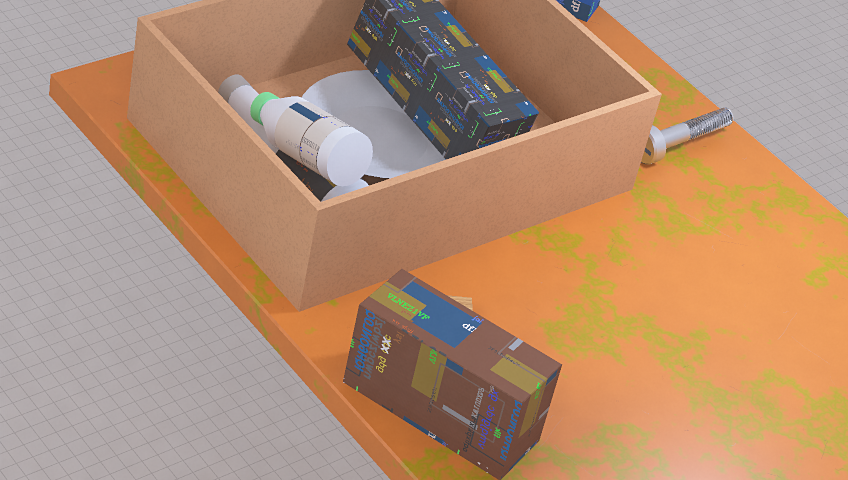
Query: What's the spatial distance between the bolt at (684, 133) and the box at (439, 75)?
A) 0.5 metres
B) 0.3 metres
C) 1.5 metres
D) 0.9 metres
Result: B
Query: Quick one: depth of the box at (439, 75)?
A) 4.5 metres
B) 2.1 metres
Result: B
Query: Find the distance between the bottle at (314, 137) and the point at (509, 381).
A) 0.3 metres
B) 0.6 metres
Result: A
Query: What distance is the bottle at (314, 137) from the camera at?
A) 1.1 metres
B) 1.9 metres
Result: B
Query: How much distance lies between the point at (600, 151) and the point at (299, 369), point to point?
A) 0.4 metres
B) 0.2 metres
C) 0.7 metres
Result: A
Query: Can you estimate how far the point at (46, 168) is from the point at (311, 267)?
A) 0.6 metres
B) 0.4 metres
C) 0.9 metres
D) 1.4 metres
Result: D
